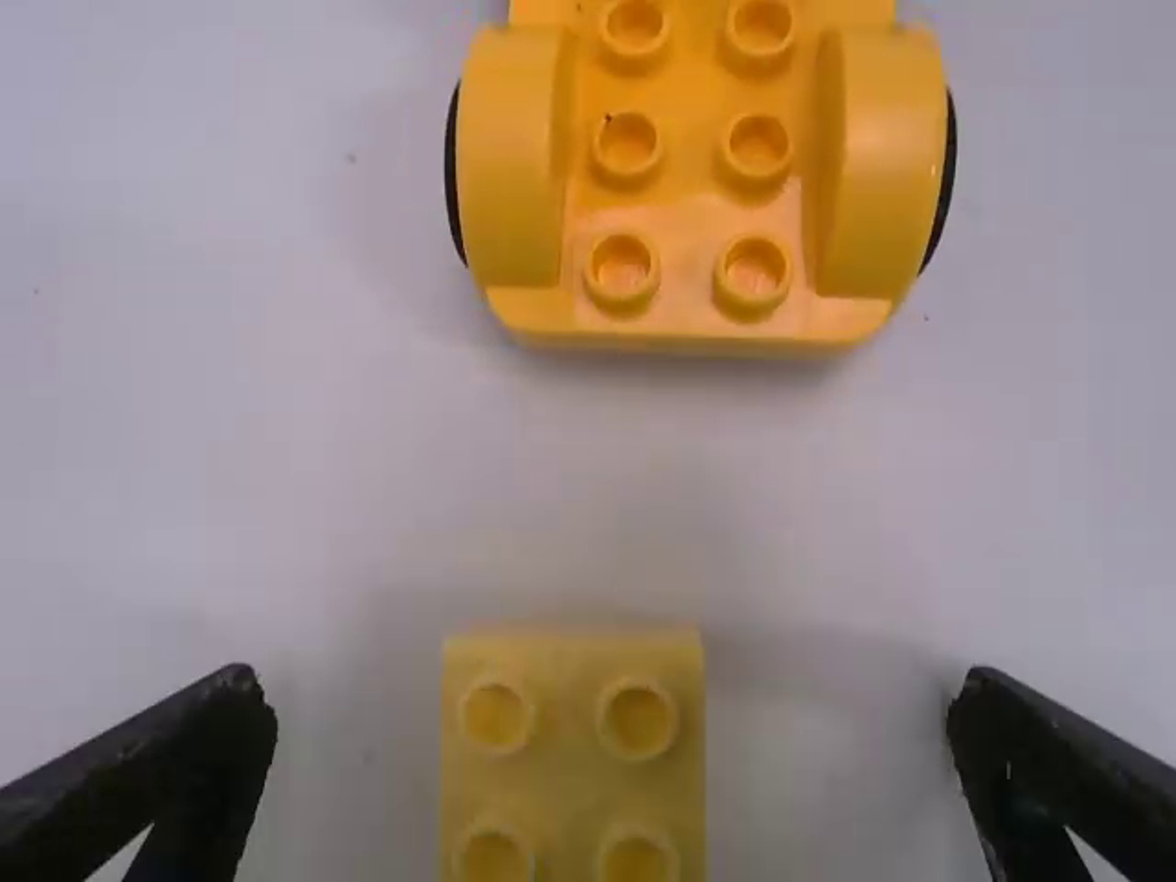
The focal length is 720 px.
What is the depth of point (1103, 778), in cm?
6.7
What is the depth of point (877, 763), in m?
0.10
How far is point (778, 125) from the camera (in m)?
0.09
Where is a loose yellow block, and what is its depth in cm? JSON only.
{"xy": [576, 772], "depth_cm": 8.3}
